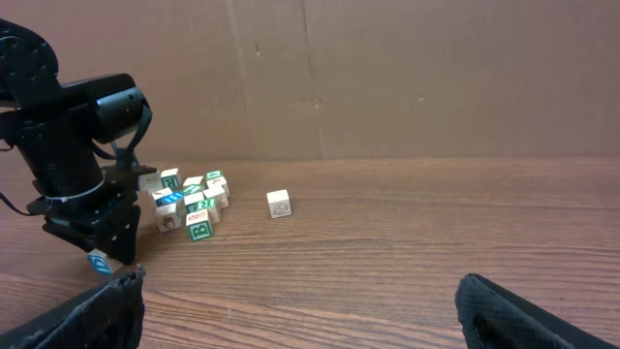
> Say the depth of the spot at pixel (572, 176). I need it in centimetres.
The camera is 46.9 cm from the spot at pixel (572, 176).
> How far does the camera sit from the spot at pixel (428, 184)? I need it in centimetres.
That's 50.3 cm.
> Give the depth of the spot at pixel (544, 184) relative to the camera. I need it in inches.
About 18.1 in from the camera.
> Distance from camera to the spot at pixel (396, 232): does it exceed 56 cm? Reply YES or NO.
NO.
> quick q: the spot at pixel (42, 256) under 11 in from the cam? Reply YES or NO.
NO.
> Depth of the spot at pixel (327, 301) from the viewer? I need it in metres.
That's 0.319 m.
